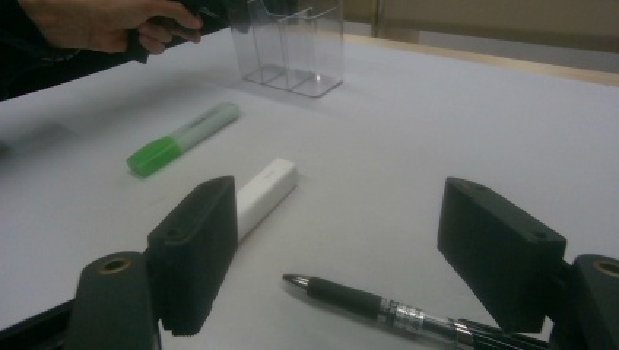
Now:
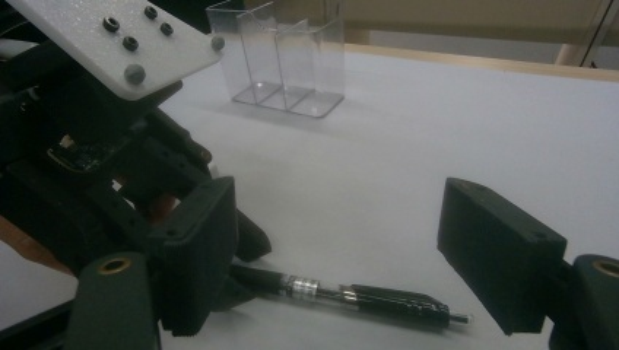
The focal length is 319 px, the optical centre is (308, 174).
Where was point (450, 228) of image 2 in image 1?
on the gripper
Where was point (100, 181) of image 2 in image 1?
moved
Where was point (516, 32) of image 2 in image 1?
[588, 41]
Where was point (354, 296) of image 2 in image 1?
[466, 334]
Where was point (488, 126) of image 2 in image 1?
[597, 147]
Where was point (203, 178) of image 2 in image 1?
moved
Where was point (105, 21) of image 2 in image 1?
moved
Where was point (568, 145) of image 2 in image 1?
out of view
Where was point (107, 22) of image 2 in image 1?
moved
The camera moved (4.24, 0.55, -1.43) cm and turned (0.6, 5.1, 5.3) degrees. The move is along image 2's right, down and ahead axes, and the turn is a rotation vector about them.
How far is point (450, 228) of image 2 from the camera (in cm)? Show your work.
In image 1: it moves with the camera, so can't triangulate
Depth ~ 9.2 cm
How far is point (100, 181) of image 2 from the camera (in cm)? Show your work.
In image 1: it moved, so can't triangulate
Depth ~ 13.4 cm
